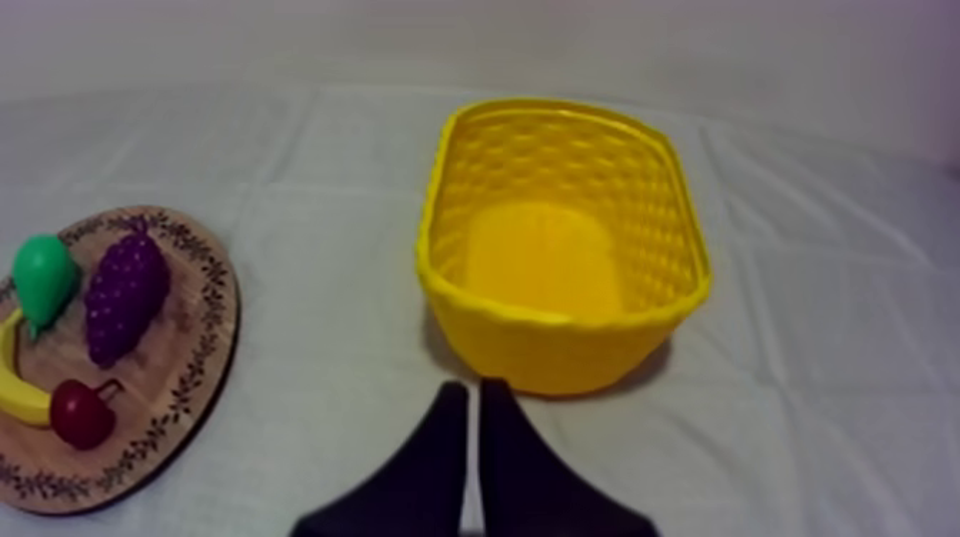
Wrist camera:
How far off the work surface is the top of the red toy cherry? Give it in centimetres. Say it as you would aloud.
Four centimetres
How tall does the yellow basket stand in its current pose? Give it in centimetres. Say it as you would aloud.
Eleven centimetres
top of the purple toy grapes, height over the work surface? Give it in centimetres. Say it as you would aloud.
Five centimetres
